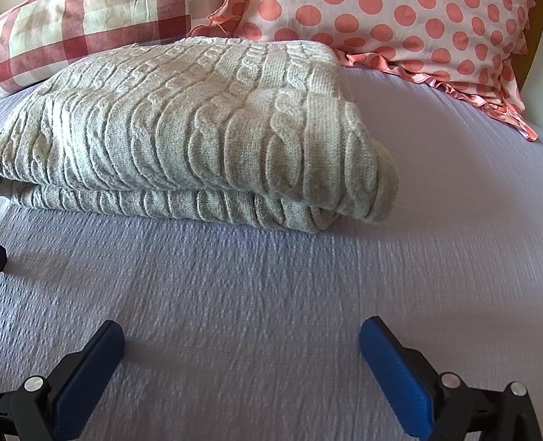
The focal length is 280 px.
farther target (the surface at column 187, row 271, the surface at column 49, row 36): The surface at column 49, row 36
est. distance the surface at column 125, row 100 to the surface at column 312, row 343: 130 millimeters
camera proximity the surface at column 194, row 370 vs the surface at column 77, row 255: The surface at column 194, row 370
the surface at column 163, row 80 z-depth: 119 millimeters
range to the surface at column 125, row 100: 103 millimeters
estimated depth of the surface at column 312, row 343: 109 millimeters
